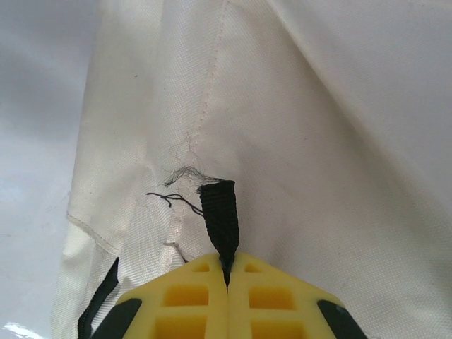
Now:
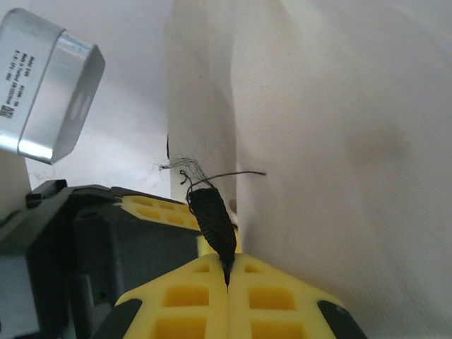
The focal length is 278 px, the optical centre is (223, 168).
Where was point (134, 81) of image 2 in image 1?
[56, 94]
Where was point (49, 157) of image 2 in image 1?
moved
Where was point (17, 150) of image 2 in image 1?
moved
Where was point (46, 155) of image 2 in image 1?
moved
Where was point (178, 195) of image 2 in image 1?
[105, 226]
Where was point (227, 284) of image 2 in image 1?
on the gripper
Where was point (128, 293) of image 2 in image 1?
on the gripper
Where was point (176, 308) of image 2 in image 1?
on the gripper
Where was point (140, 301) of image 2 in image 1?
on the gripper
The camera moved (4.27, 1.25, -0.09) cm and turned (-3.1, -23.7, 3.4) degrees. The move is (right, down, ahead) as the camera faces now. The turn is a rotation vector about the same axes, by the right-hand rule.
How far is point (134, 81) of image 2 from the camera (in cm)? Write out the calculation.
Match in image 1: (56, 94)
Lens distortion: small
With the camera's turn undone = (56, 94) rotated by (3.1, 23.7, -3.4) degrees = (182, 95)
Shift in x = 182 - 134 = 48 px
Pixels from centre = 182 - 223 = -41 px
Depth = (focal length × move right - pixels from centre × move ahead) / shift = (278 × 4.27 - (-41) × (-0.09)) / 48 = (1187.06 - 3.69) / 48 = 1183.37 / 48 = 24.7 cm
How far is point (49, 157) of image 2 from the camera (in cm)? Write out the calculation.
Match in image 1: it moved, so can't triangulate
Depth ≈ 9.0 cm
